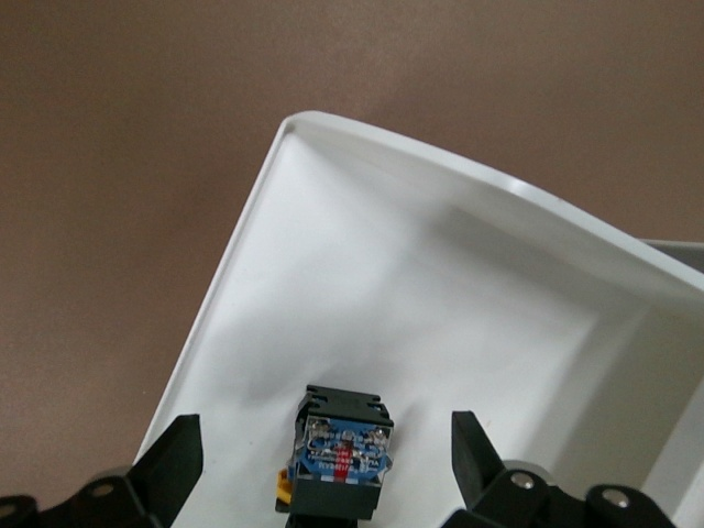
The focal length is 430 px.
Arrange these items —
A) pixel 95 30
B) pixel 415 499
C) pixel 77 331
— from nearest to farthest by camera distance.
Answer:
1. pixel 415 499
2. pixel 95 30
3. pixel 77 331

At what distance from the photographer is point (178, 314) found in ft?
0.816

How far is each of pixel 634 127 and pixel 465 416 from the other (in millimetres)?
235

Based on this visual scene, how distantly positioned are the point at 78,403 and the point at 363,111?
0.239 meters

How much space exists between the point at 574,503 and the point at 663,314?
0.098m

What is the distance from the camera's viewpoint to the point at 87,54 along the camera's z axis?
224 millimetres

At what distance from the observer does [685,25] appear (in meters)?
0.263

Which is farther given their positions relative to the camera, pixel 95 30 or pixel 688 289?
pixel 95 30

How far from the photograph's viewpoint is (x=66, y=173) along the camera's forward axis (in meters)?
0.231

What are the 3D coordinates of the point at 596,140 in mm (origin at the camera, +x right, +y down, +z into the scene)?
(153, -79, 266)

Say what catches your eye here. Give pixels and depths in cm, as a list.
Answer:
- button (342, 455): 16.9 cm

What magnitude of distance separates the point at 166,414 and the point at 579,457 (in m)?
0.166

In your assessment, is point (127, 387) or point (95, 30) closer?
point (95, 30)

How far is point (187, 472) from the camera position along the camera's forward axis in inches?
5.39

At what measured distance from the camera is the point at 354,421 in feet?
0.554

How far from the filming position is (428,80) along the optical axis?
0.816ft

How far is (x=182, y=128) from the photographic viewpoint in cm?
23.5

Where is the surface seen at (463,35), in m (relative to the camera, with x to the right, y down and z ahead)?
(0.064, -0.135, 0.247)
